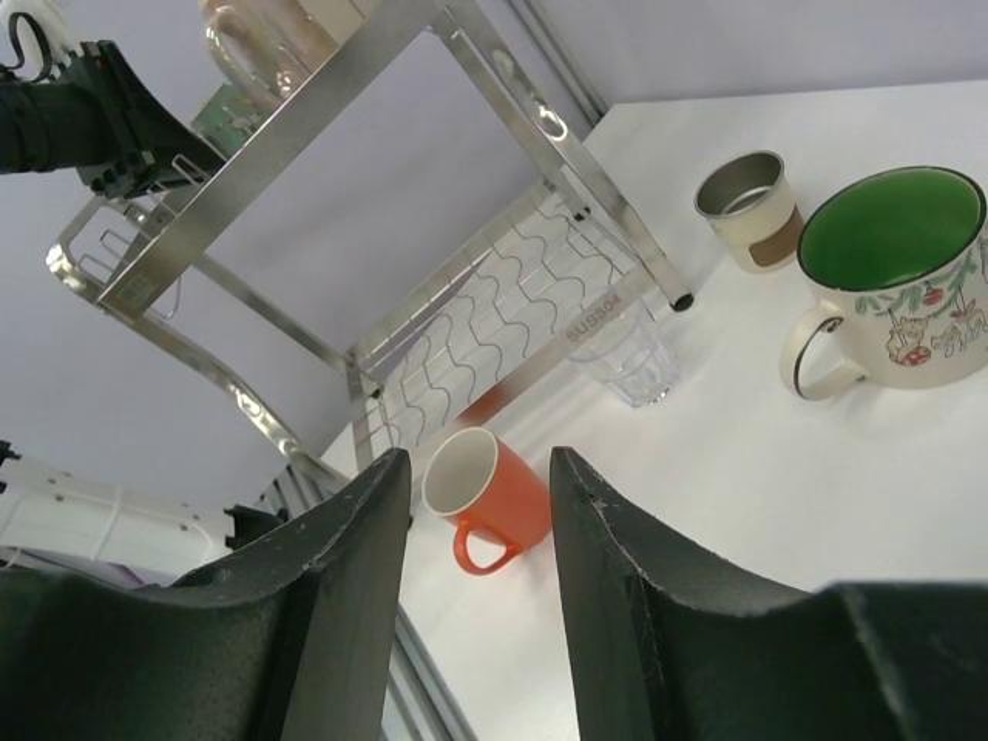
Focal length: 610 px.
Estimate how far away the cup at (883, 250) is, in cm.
40.9
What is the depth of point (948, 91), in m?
0.54
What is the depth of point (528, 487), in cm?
51.3
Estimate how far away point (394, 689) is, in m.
0.55
